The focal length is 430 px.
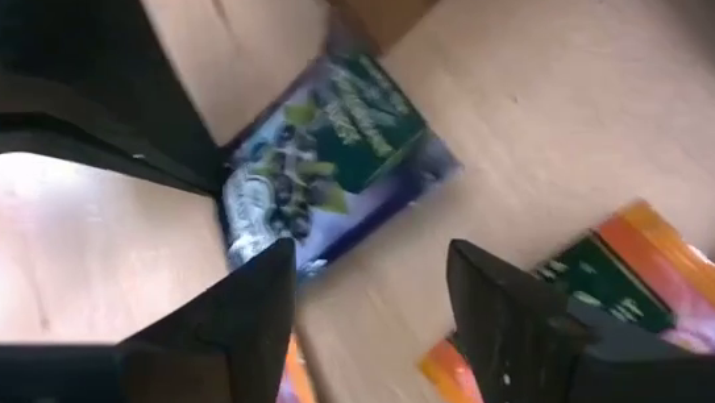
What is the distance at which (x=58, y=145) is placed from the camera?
0.116m

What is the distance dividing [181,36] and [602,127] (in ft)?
0.504

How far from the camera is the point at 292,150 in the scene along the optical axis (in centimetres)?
12.8

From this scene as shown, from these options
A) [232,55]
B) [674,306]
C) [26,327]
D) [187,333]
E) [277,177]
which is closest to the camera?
[187,333]

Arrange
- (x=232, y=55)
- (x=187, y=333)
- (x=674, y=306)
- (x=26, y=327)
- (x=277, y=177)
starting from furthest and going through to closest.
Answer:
(x=26, y=327)
(x=232, y=55)
(x=277, y=177)
(x=674, y=306)
(x=187, y=333)

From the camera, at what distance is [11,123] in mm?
106

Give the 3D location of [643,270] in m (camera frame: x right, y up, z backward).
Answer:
(0.064, -0.015, -0.099)

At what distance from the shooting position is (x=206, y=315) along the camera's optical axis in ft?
0.212

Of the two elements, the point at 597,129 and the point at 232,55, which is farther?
the point at 232,55

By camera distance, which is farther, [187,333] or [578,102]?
[578,102]

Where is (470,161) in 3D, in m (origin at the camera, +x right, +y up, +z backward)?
(0.031, 0.011, -0.121)

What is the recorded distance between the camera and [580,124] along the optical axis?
0.112 meters

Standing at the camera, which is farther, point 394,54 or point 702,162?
point 394,54

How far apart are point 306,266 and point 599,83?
3.57 inches

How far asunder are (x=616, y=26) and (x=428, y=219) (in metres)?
0.069

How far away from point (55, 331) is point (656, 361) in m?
0.207

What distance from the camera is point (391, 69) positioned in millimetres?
132

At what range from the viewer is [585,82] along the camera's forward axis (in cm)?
11.2

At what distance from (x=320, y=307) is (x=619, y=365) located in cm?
9.0

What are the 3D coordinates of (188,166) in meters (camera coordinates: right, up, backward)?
(-0.052, 0.011, -0.129)

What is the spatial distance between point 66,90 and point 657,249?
141 mm

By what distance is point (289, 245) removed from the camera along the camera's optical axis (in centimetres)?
9.7

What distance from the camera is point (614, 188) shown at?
0.351ft
